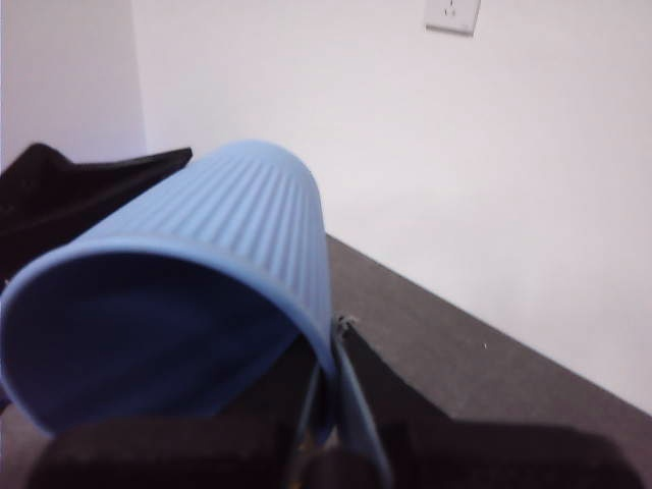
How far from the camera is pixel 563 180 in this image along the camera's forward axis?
659 mm

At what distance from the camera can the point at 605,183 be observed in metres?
0.624

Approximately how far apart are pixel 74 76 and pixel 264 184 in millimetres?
1205

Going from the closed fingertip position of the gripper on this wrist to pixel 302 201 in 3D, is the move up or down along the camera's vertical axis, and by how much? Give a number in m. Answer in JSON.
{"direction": "up", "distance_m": 0.040}

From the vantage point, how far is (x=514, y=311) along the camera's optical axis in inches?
30.96

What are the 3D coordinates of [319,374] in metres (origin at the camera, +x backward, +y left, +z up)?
(-0.105, 0.003, -0.030)

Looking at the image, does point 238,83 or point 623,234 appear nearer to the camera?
point 623,234

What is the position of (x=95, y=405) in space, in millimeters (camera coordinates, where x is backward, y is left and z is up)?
(-135, 70, -48)

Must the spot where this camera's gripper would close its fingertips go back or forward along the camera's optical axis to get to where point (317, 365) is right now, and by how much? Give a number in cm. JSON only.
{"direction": "back", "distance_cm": 3.0}

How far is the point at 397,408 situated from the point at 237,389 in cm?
9.5

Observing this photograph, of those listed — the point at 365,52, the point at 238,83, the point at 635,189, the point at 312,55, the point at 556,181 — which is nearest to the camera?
the point at 635,189

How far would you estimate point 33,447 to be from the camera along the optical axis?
21.62 inches

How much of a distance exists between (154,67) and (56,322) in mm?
1336

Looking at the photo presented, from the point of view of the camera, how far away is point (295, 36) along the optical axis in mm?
881

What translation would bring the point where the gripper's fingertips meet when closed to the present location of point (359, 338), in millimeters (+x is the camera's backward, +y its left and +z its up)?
(17, -6, 1)

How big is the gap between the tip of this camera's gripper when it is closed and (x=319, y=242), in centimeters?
2.9

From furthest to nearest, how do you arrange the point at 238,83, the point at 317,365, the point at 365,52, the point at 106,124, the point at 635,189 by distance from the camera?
the point at 106,124 → the point at 238,83 → the point at 365,52 → the point at 635,189 → the point at 317,365

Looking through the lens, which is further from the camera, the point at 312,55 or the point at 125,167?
the point at 312,55

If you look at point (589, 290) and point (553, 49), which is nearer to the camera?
point (553, 49)

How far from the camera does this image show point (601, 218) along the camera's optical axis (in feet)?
2.115

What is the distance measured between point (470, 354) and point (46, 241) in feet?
2.169

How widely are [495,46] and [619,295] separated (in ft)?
1.307

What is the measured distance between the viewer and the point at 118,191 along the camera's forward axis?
271 mm

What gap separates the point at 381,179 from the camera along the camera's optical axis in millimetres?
882

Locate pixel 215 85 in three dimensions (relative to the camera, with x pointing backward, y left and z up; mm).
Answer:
(-1118, 288, 384)

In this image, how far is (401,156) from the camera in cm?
82.9

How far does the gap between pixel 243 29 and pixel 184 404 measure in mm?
961
